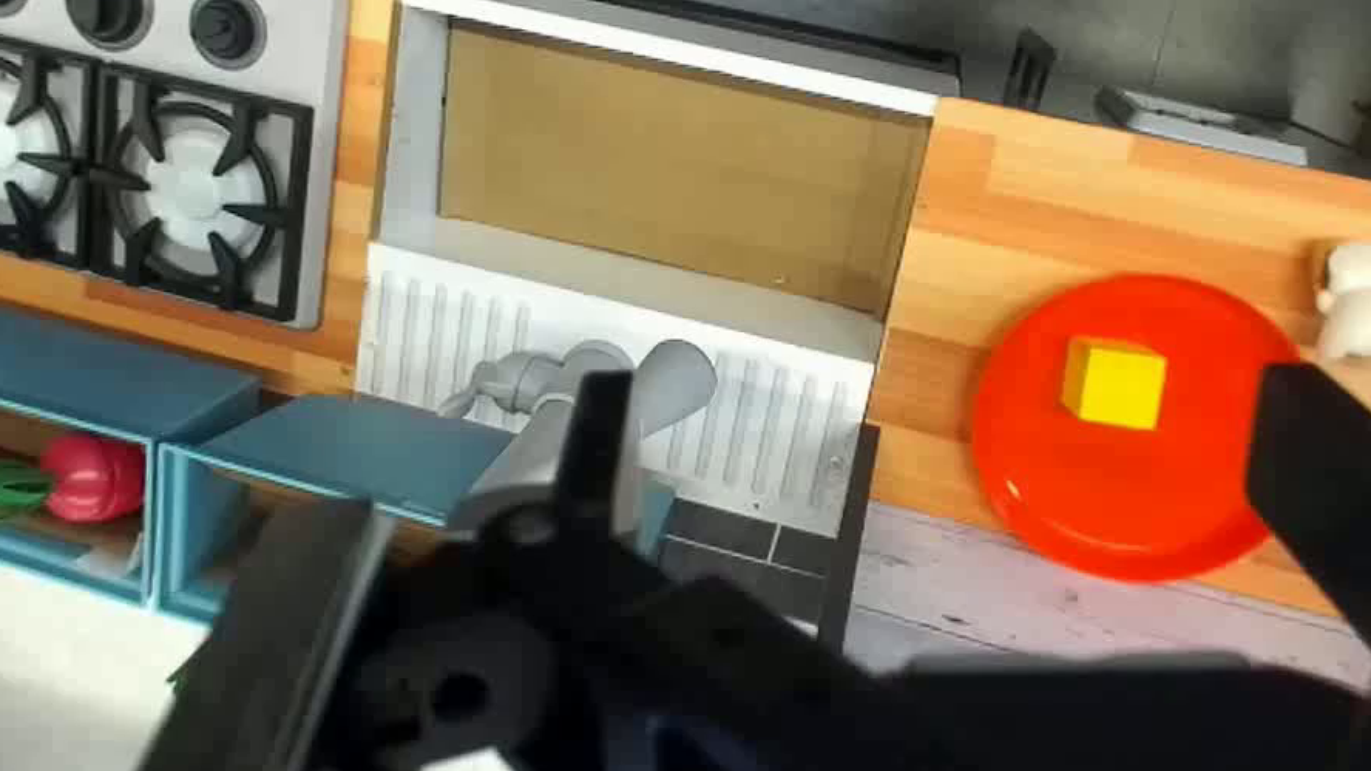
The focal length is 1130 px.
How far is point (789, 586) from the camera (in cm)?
67.6
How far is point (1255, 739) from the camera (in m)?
0.090
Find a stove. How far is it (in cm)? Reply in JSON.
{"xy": [124, 115], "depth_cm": 72.1}
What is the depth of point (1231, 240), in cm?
62.0
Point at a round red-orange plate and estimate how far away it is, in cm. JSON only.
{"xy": [1189, 498], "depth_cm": 65.8}
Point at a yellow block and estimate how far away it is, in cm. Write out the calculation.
Position in the image: (1117, 382)
Edge pixels: (1064, 375), (1162, 393)
Span in pixels = sqrt((1162 - 1064)^2 + (393 - 375)^2) = 100 px
Actual span: about 5.3 cm
Depth = focal length * actual span / span in pixels = 1130 * 5.3 / 100 = 59.9 cm
